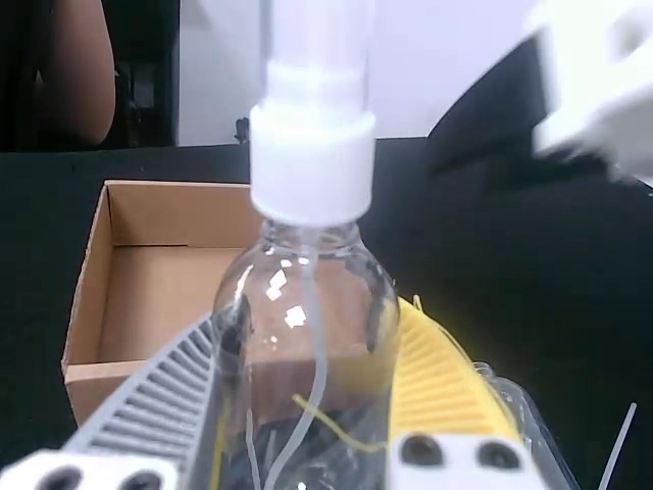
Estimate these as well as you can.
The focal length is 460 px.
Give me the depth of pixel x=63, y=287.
About 31.0 centimetres.
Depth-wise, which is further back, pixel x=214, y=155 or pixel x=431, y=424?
Pixel x=214, y=155.
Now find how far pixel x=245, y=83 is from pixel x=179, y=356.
About 162.0 centimetres.
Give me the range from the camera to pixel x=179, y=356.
About 10.2 centimetres.
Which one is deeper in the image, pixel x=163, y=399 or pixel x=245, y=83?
Pixel x=245, y=83.
